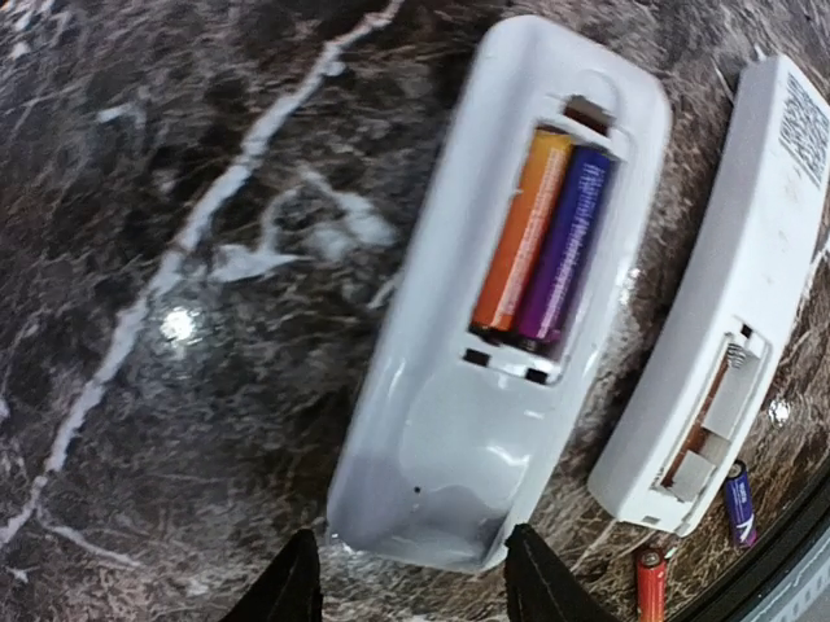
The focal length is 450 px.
Operator: After a left-right mirror of this image, would the orange-red battery at [650, 557] sit in the right or left half?
Robot: left
Operator: With the picture turned half a revolution, where would the orange-red battery at [650, 557] lie relative to the gripper, right or left?
Robot: left
Operator: In OpenGL-style texture coordinates with v = 0 at the bottom of the image, which has the greater v, the orange-red battery at [650, 557] or the orange battery at [542, 174]?
Robot: the orange battery
